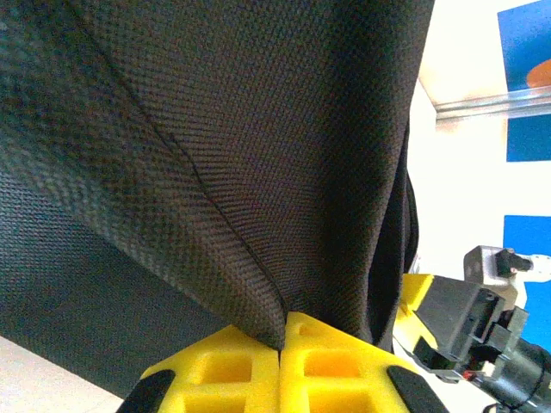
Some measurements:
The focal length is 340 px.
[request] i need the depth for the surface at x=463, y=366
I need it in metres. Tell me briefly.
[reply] 0.261 m, roughly.
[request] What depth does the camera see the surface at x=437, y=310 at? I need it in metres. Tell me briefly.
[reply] Depth: 0.257 m.
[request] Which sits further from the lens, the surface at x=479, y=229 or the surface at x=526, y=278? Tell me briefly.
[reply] The surface at x=479, y=229, it's more distant.
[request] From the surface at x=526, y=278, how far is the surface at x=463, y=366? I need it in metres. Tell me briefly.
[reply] approx 0.103 m
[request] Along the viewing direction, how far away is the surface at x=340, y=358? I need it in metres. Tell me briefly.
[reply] Depth: 0.071 m.
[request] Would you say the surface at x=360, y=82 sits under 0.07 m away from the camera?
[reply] No.
